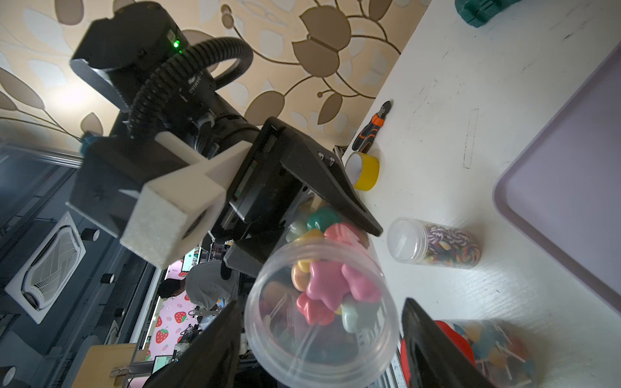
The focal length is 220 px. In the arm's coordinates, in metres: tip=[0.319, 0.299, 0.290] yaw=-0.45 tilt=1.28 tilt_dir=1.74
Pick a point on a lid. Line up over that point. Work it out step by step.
Lid: pixel (406, 239)
Where the gripper would land: (346, 313)
Offset right in the image ≈ -0.091 m, ignoring height (the point only appears right of the landing spot because of the viewpoint)
Offset up in the image ≈ 0.069 m
Image right, in the arm's axes = (cos(yaw), sin(yaw)) = (cos(-0.45), sin(-0.45)) = (0.900, -0.435)
Image up, in the arm's axes = (-sin(yaw), cos(yaw)) = (0.435, 0.900)
Move = offset right * image right + offset up * image up = -0.091 * (0.900, -0.435) + 0.069 * (0.435, 0.900) = (-0.052, 0.102) m
New position = tip + move = (0.319, 0.299) + (-0.052, 0.102) = (0.267, 0.401) m
Length of the move = sqrt((-0.052)^2 + 0.102^2) = 0.114 m
Lined up to begin with (within 0.02 m)? 0.114 >= 0.02, so no
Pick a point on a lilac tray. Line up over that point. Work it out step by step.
Lilac tray: pixel (557, 191)
Where the gripper would land: (346, 313)
Offset right in the image ≈ 0.023 m
Offset up in the image ≈ 0.106 m
Image right, in the arm's axes = (cos(yaw), sin(yaw)) = (cos(-0.45), sin(-0.45)) = (0.900, -0.435)
Image up, in the arm's axes = (-sin(yaw), cos(yaw)) = (0.435, 0.900)
Move = offset right * image right + offset up * image up = 0.023 * (0.900, -0.435) + 0.106 * (0.435, 0.900) = (0.067, 0.085) m
New position = tip + move = (0.319, 0.299) + (0.067, 0.085) = (0.386, 0.384) m
Length of the move = sqrt(0.067^2 + 0.085^2) = 0.108 m
Lined up to begin with (within 0.02 m)? 0.108 >= 0.02, so no
